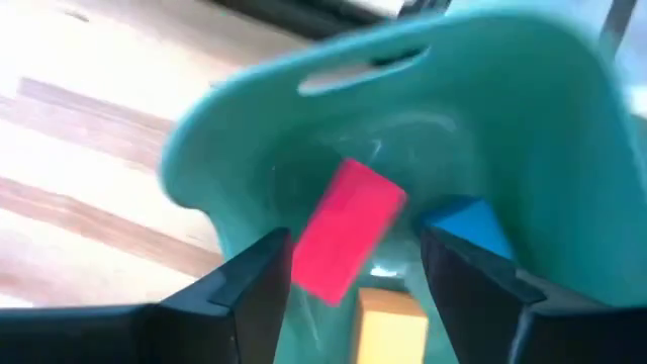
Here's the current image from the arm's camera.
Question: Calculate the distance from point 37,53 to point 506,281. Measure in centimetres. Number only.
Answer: 23.8

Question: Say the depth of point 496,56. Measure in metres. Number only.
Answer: 0.116

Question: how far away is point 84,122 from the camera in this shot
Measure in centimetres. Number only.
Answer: 17.6

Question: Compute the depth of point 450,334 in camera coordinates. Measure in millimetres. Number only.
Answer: 88

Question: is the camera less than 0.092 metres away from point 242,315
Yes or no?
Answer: yes

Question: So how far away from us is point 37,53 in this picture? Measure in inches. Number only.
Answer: 6.9

